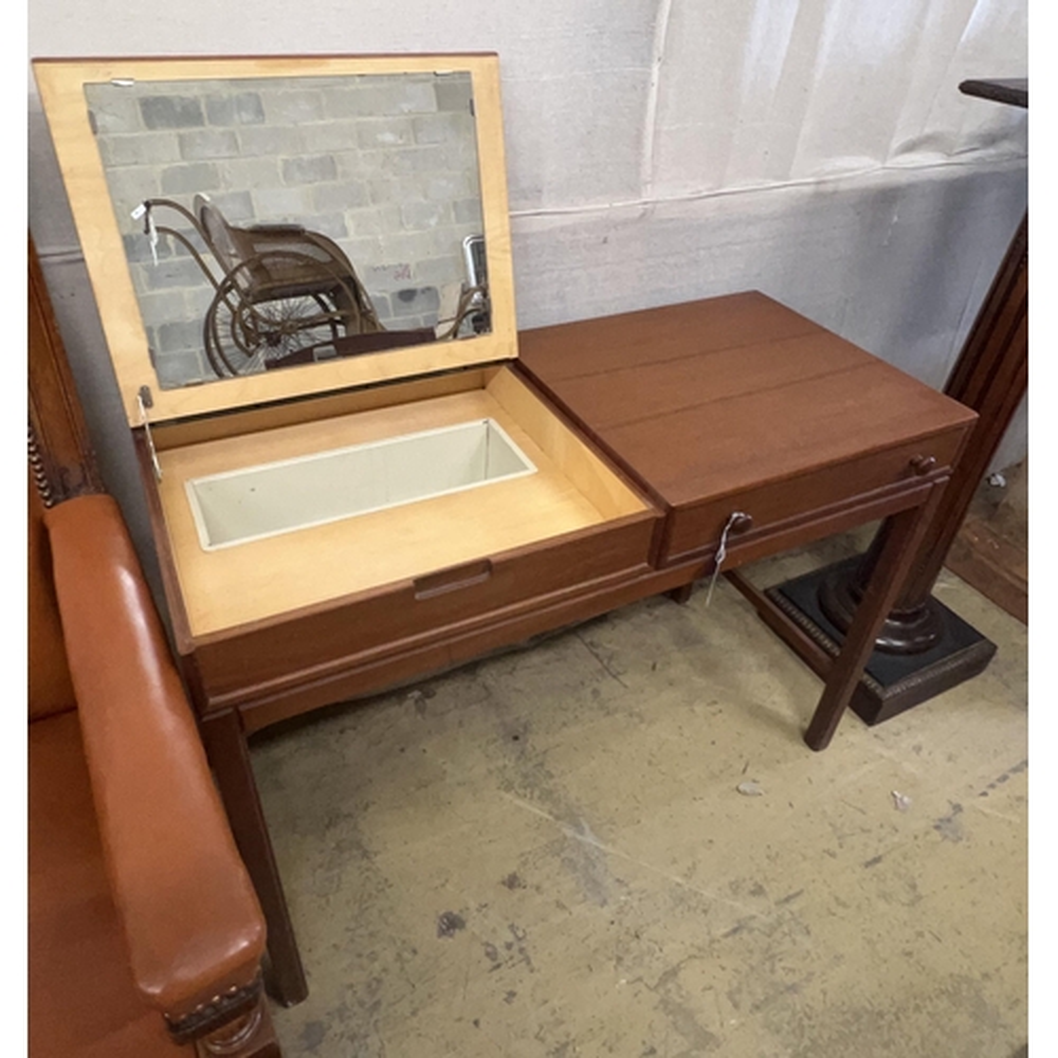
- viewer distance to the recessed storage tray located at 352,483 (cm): 132.6
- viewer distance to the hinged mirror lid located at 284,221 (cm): 122.9
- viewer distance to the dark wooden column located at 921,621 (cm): 181.1
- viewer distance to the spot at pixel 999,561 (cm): 205.6
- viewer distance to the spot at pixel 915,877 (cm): 152.6
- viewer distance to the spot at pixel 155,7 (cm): 112.8
